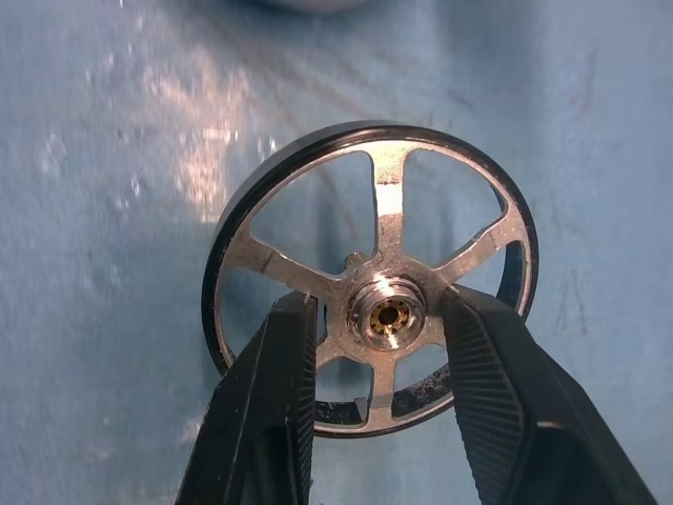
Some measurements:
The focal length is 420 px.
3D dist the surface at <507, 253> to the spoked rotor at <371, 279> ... 39 mm
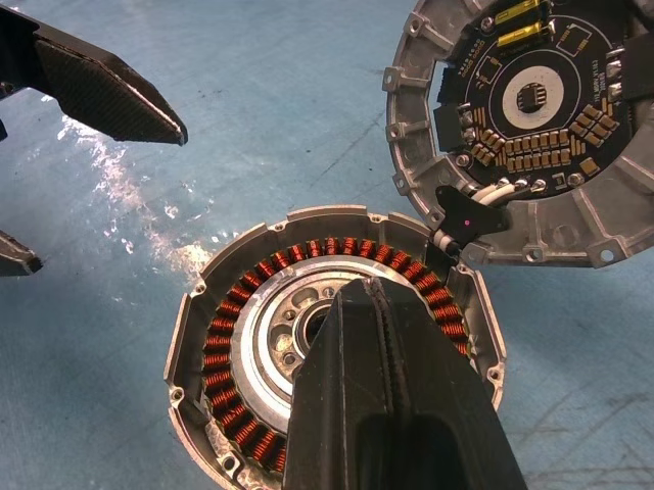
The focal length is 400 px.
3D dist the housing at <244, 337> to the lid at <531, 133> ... 98 mm
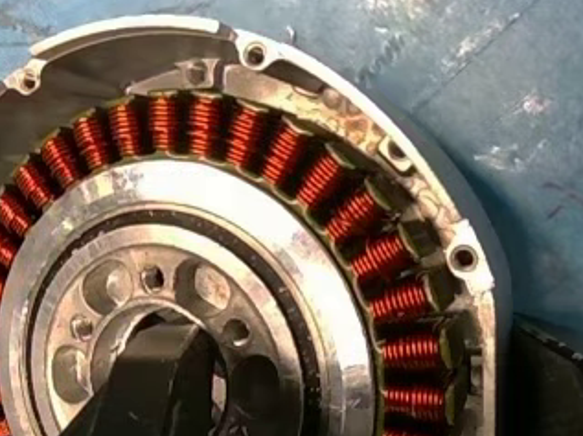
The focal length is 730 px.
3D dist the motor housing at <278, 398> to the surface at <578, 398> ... 39 mm
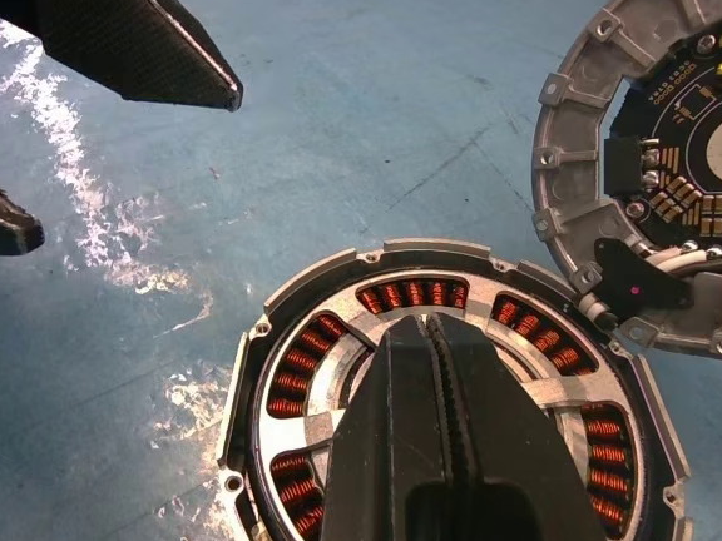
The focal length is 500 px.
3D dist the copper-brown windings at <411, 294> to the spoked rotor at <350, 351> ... 23 mm
